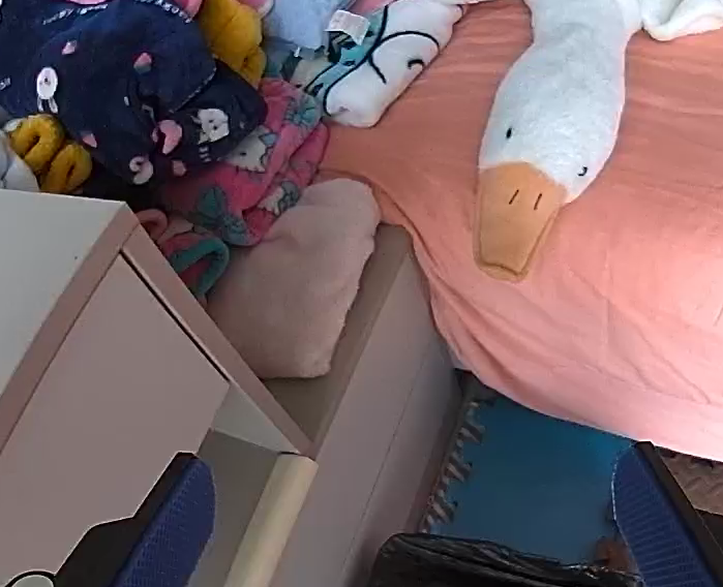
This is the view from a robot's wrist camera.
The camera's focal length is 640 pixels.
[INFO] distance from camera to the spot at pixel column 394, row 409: 74 cm
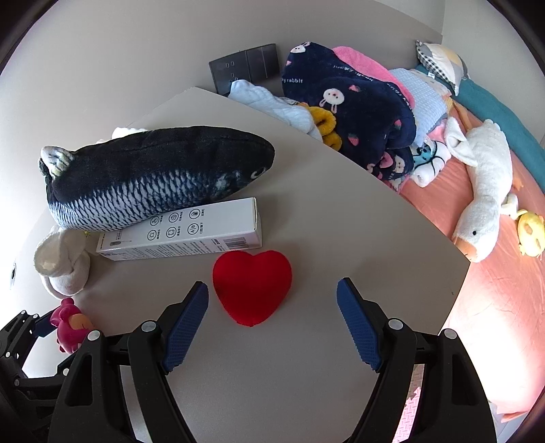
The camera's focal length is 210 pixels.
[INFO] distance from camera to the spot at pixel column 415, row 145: 44 cm
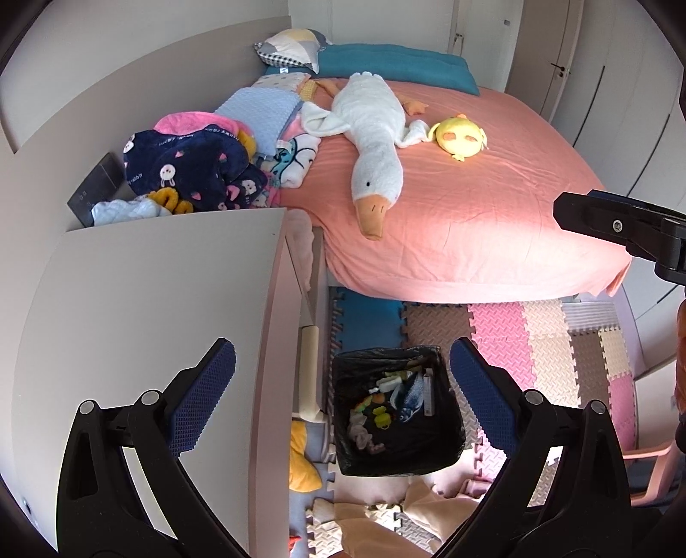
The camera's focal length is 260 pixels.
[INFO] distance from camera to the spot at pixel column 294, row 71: 127 cm
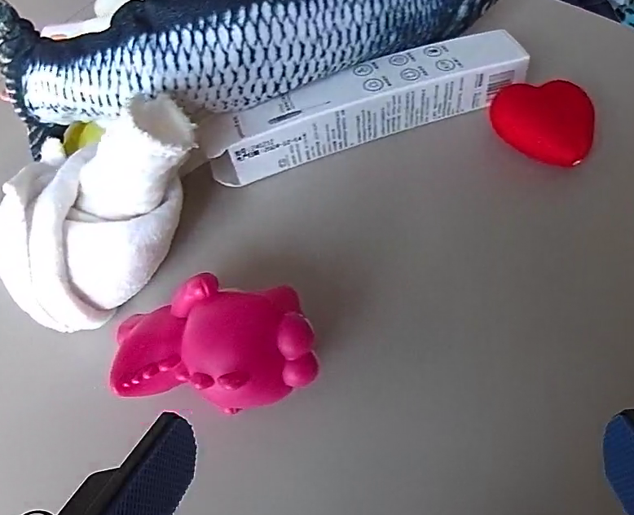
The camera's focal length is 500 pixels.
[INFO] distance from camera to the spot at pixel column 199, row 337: 14 cm
